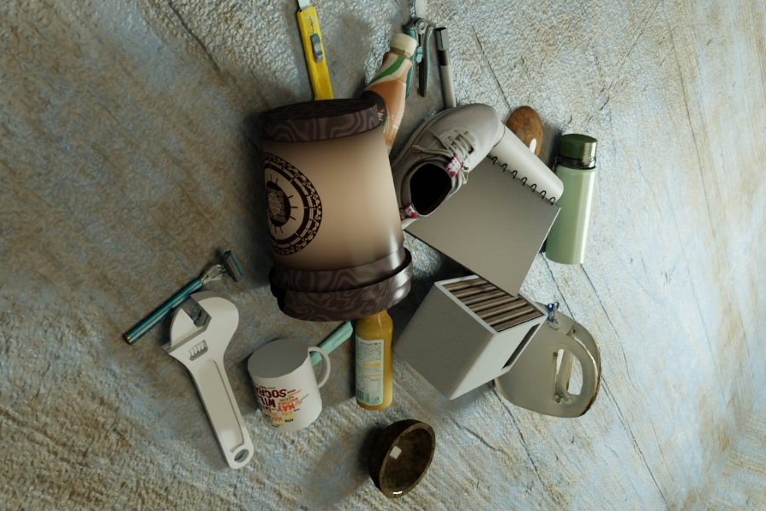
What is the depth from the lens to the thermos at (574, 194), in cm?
141.3
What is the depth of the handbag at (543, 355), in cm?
138.8
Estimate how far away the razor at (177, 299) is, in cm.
87.4
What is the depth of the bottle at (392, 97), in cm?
100.4
